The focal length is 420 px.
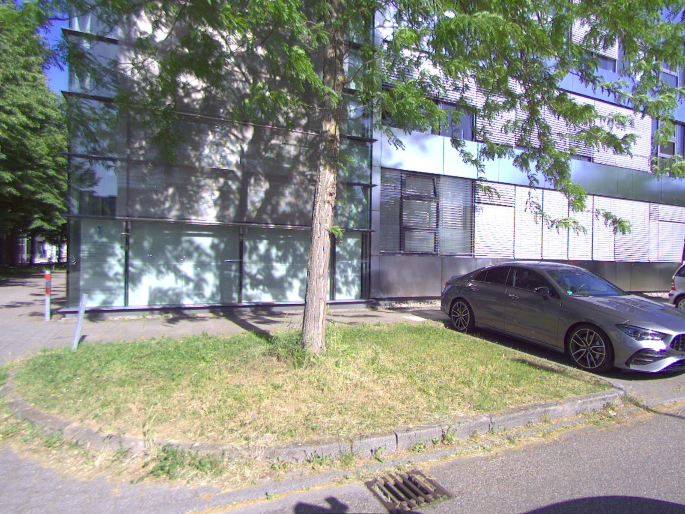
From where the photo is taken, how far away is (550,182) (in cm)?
745

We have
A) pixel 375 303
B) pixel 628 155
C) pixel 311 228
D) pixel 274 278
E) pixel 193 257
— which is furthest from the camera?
pixel 375 303

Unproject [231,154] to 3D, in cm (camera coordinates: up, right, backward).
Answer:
(207, -232, -896)

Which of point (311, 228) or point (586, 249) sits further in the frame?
point (586, 249)

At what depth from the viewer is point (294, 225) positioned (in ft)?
31.1

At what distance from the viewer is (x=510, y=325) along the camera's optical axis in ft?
23.2

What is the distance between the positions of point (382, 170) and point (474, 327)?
5.13 metres

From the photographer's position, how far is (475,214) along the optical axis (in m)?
12.6

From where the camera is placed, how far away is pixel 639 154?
6140 mm

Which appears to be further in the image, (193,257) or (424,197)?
(424,197)

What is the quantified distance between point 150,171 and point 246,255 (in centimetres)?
248

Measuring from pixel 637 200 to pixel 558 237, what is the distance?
4.82 meters

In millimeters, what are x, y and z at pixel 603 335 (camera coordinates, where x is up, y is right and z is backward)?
(-1009, 3485, -5489)

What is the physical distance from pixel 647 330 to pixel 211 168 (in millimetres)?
7978

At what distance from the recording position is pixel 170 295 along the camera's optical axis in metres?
8.76

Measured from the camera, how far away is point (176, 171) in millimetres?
8512

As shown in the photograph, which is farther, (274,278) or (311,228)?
(274,278)

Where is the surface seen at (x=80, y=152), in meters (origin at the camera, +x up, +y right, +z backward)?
(1.85, -4.83, -7.97)

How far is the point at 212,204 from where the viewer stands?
8789 millimetres

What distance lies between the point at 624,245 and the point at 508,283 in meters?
11.5

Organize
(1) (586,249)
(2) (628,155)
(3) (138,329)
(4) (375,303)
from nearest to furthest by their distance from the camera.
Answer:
(2) (628,155)
(3) (138,329)
(4) (375,303)
(1) (586,249)

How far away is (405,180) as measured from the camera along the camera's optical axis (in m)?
11.7

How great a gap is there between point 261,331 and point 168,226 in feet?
10.9
